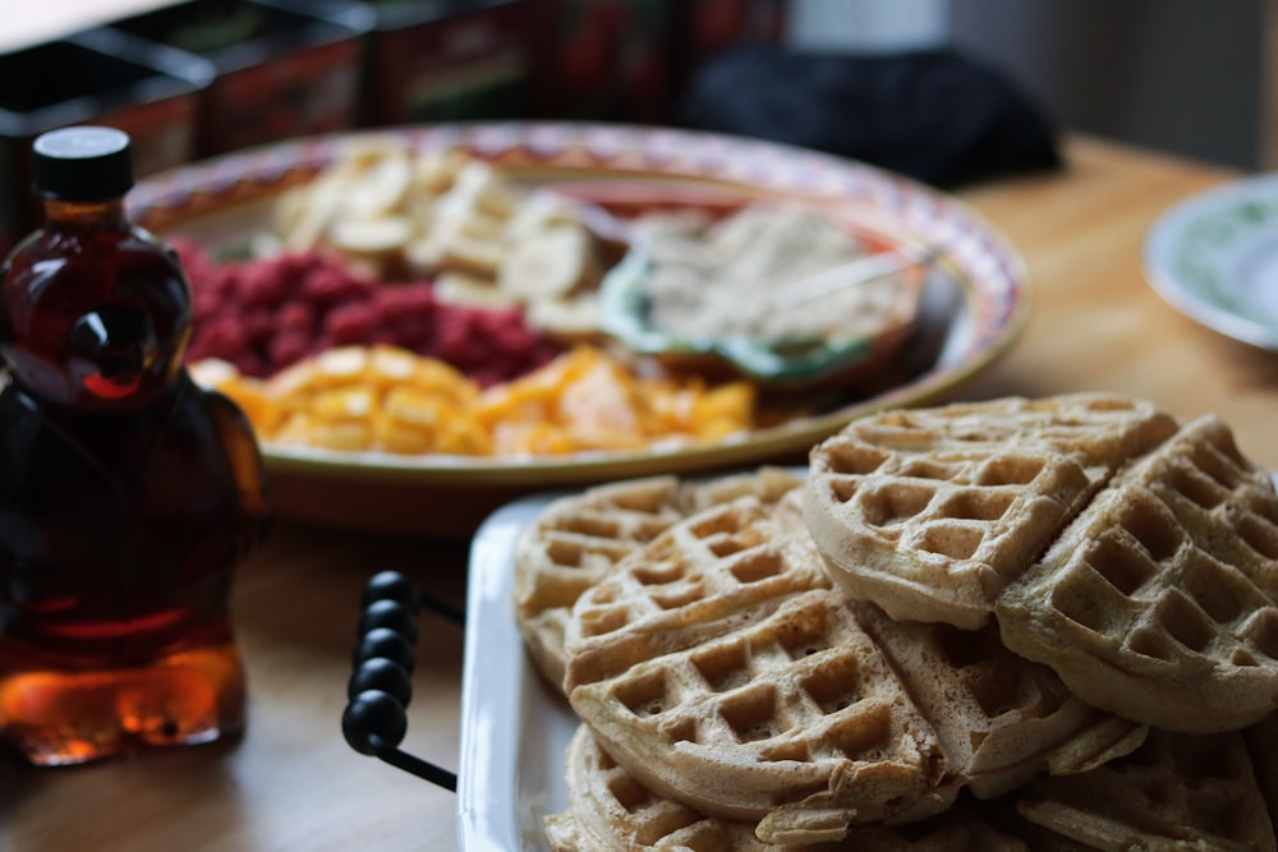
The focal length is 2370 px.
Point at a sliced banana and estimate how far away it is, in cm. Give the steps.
Location: (550, 263)
Edge pixels: (497, 281), (593, 249)
Span in the image = sqrt((593 - 497)^2 + (281 - 249)^2) = 101 px
Physical span ≈ 4.3 cm
Distance from the camera = focal length * physical span / span in the image = 2370 * 4.3 / 101 = 100.9 cm
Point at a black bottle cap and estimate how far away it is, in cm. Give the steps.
Location: (83, 164)
Edge pixels: (35, 165), (132, 162)
Span in the image = sqrt((132 - 35)^2 + (165 - 162)^2) = 97 px
Physical span ≈ 2.7 cm
Distance from the camera = focal length * physical span / span in the image = 2370 * 2.7 / 97 = 66.0 cm
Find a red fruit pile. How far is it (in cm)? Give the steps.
Location: (343, 316)
Edge pixels: (193, 293), (557, 350)
Span in the image = sqrt((557 - 193)^2 + (350 - 293)^2) = 368 px
Physical span ≈ 14.6 cm
Distance from the camera = focal length * physical span / span in the image = 2370 * 14.6 / 368 = 94.0 cm
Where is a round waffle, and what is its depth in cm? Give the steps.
Location: (962, 496)
Edge pixels: (822, 549), (1170, 417)
Span in the image = sqrt((1170 - 822)^2 + (549 - 417)^2) = 372 px
Physical span ≈ 10.2 cm
Distance from the camera = focal length * physical span / span in the image = 2370 * 10.2 / 372 = 65.0 cm
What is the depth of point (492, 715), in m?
0.669
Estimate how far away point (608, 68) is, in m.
1.275
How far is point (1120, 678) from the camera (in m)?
0.612
